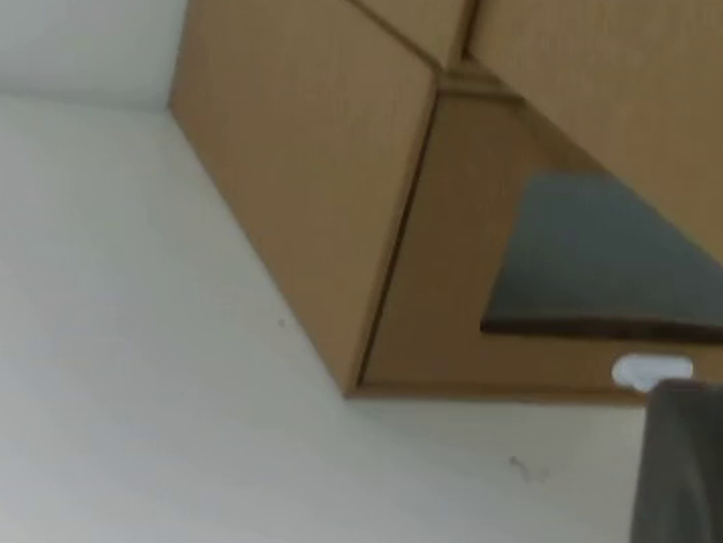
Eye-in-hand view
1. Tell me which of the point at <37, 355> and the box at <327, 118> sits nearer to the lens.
That's the point at <37, 355>.
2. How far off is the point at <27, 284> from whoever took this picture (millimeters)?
Close to 495 mm.
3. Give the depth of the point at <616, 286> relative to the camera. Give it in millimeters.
The camera is 523 mm from the point at <616, 286>.
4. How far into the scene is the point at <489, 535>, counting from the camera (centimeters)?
I'd estimate 41.4 cm.
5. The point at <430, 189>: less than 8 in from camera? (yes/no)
no
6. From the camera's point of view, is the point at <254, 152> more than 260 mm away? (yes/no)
yes
